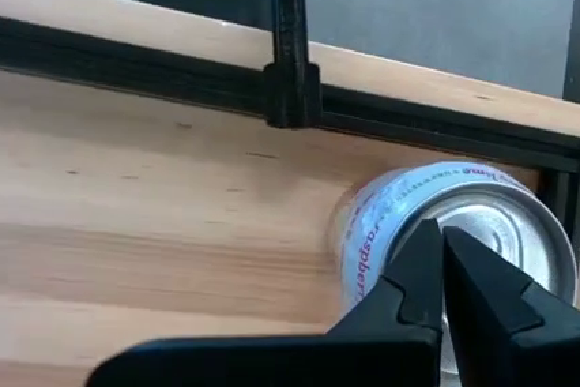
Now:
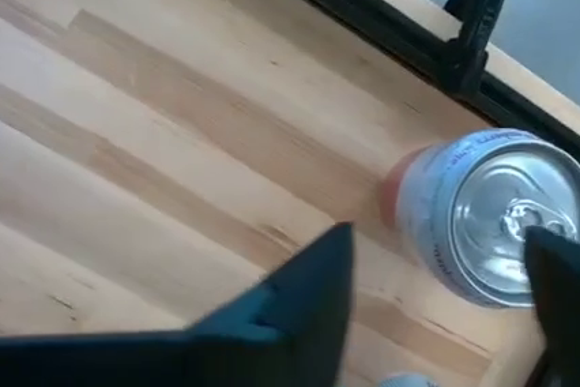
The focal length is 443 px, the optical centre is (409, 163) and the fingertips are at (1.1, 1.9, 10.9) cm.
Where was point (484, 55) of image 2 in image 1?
[310, 69]
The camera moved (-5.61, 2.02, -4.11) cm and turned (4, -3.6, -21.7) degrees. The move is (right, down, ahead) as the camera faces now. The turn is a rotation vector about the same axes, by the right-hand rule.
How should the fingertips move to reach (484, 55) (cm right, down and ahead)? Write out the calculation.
Match in image 1: (310, 69)
Lens distortion: small
Without the rotation = (310, 69) rotated by (-4, 3.6, 21.7) degrees = (374, 77)
Parallax in x = 374 - 484 = -110 px
Pixels from centre = 374 - 409 = -35 px
Depth = (focal length · move right - pixels from centre · move ahead) / parallax = (443 · (-5.61) - (-35) · (-4.11)) / (-110) = (-2485.23 - 143.85) / (-110) = -2629.08 / (-110) = 23.9 cm
Right of the camera = (x - centre x) · depth / focal length = (484 - 409) · 23.9 / 443 = 4.0 cm
Down from the camera = (y - centre y) · depth / focal length = (55 - 163) · 23.9 / 443 = -5.8 cm
From the fingertips = (right, down, depth) - fingertips = (4.0, -5.8, 23.9) - (1.1, 1.9, 10.9) = (2.9, -7.7, 13.0) cm
Between the fingers? no
